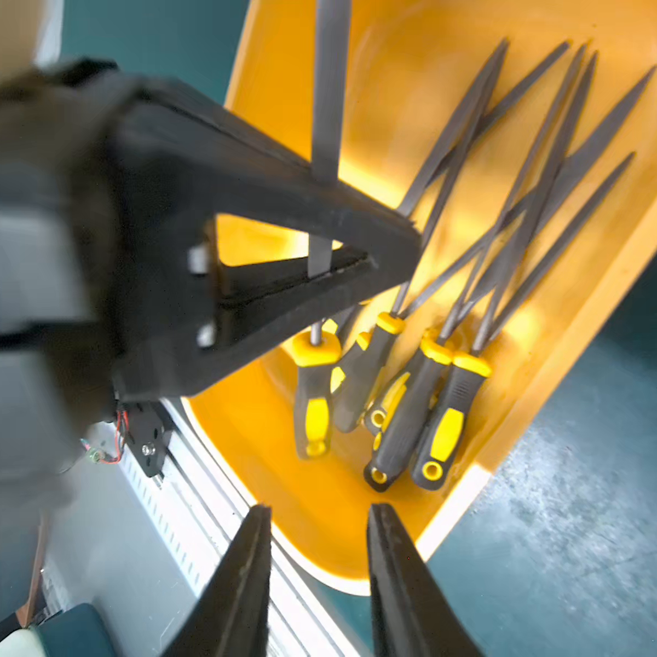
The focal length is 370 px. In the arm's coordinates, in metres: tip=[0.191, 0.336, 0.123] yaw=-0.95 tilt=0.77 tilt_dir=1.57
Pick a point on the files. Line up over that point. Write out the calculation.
Files: pixel (401, 415)
Going straight down, the gripper lands at: (432, 434)
Gap right in the image ~ -0.015 m
Gap up in the image ~ 0.006 m
Image right, in the arm's axes = (cos(yaw), sin(yaw)) = (cos(-0.95), sin(-0.95)) = (0.582, -0.813)
Image up, in the arm's axes = (-sin(yaw), cos(yaw)) = (0.813, 0.582)
Move = gap right * image right + gap up * image up = -0.015 * (0.582, -0.813) + 0.006 * (0.813, 0.582) = (-0.004, 0.016) m
New position = tip + move = (0.191, 0.336) + (-0.004, 0.016) = (0.187, 0.352) m
Length of the move = sqrt((-0.004)**2 + 0.016**2) = 0.016 m
Lined up before the move (within 0.02 m)? 0.016 < 0.02, so yes
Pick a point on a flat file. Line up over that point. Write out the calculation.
Flat file: pixel (323, 85)
Going straight down, the gripper lands at: (432, 434)
Gap right in the image ~ 0.011 m (as if seen from straight overhead; perspective puts the point's pixel left of the landing spot)
Gap up in the image ~ 0.099 m
Image right, in the arm's axes = (cos(yaw), sin(yaw)) = (cos(-0.95), sin(-0.95)) = (0.582, -0.813)
Image up, in the arm's axes = (-sin(yaw), cos(yaw)) = (0.813, 0.582)
Move = gap right * image right + gap up * image up = 0.011 * (0.582, -0.813) + 0.099 * (0.813, 0.582) = (0.087, 0.049) m
New position = tip + move = (0.191, 0.336) + (0.087, 0.049) = (0.278, 0.385) m
Length of the move = sqrt(0.087**2 + 0.049**2) = 0.100 m
Lined up before the move (within 0.02 m)? 0.100 >= 0.02, so no
